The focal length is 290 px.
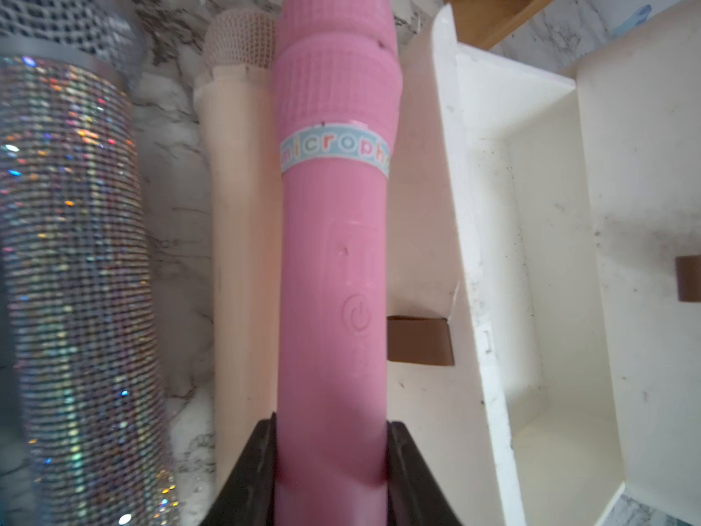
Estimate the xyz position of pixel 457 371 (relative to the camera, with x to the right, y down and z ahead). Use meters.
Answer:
(0.045, 0.044, 0.129)

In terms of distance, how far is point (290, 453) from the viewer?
0.07 metres

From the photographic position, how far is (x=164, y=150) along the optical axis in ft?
0.43

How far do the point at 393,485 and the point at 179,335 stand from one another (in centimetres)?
10.5

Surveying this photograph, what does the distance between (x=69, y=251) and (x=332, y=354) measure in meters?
0.09

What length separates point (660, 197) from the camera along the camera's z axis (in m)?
0.17

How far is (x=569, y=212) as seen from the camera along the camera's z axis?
21.4 centimetres

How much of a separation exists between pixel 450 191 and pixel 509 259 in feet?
0.51

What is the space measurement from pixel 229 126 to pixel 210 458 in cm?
13.7

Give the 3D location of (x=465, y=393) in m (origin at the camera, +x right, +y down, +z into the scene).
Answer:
(0.048, 0.052, 0.128)

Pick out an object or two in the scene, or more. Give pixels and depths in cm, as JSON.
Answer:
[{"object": "pink microphone", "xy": [332, 274], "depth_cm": 7.7}, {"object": "silver glitter-covered microphone", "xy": [75, 274], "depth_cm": 8.3}, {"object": "cream microphone", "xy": [241, 228], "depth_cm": 11.5}]

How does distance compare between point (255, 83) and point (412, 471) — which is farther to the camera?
point (255, 83)

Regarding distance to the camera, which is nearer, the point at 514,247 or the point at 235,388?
the point at 235,388

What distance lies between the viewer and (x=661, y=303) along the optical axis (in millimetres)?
174

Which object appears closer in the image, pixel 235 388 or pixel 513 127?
pixel 235 388

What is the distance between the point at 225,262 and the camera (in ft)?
0.37

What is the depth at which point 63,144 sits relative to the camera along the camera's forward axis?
3.27 inches

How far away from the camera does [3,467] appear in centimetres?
9.1
